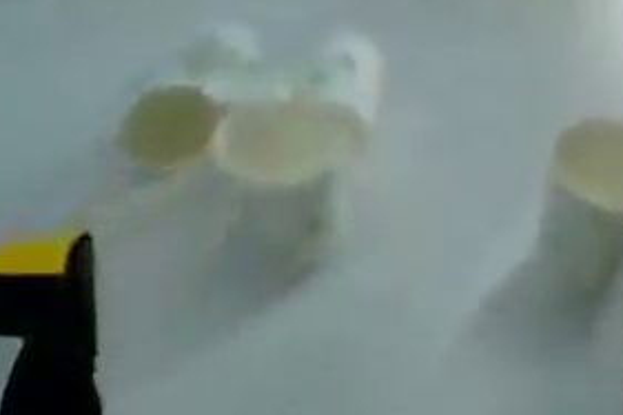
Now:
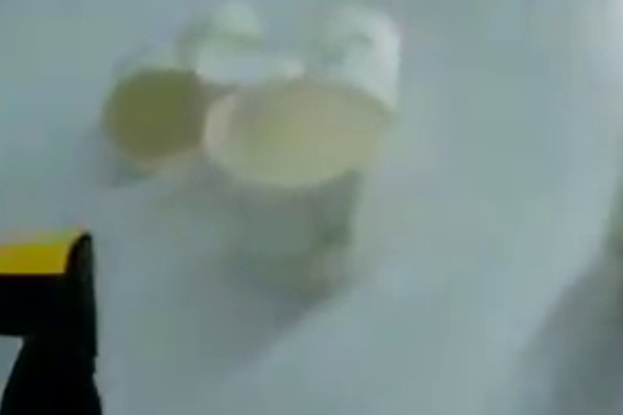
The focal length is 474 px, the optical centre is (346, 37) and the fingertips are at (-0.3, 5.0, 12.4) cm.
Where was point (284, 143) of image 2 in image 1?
[276, 152]
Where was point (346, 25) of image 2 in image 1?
[335, 48]
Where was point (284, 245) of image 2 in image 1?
[277, 232]
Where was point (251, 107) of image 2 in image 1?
[247, 124]
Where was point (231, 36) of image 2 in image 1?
[233, 58]
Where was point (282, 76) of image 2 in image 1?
[274, 99]
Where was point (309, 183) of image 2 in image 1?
[299, 182]
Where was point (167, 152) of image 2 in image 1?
[179, 156]
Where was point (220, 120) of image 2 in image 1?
[223, 134]
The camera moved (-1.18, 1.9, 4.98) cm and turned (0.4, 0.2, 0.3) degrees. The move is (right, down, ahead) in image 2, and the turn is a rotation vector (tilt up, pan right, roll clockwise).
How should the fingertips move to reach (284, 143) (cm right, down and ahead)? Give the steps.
Same point in image 1: (276, 152)
Lens distortion: too large to triangulate
Depth ≈ 19.8 cm
Right of the camera = (x − centre x) × depth / focal length = (284 − 346) × 19.8 / 474 = -2.6 cm
Down from the camera = (y − centre y) × depth / focal length = (143 − 37) × 19.8 / 474 = 4.4 cm
From the fingertips = (right, down, depth) − fingertips = (-2.6, 4.4, 19.8) − (-0.3, 5.0, 12.4) = (-2.3, -0.6, 7.4) cm
Between the fingers? no
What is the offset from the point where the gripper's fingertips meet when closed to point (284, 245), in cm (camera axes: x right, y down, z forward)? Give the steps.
Same point in image 1: (277, 232)
Lens distortion: too large to triangulate
Depth ≈ 19.2 cm
Right of the camera ≈ -2.7 cm
Down from the camera ≈ 9.1 cm
From the fingertips = (right, down, depth) − fingertips = (-2.7, 9.1, 19.2) − (-0.3, 5.0, 12.4) = (-2.4, 4.1, 6.8) cm
Between the fingers? no
